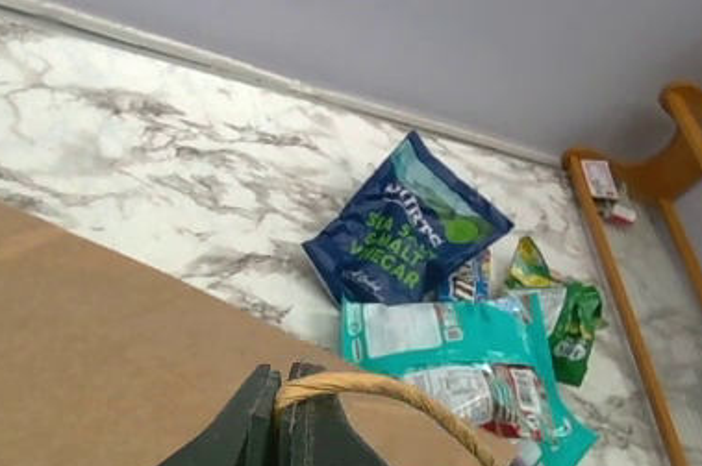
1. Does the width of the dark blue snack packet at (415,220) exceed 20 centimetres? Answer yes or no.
No.
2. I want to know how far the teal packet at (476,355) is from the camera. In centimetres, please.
55.3
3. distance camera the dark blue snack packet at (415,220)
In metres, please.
0.653
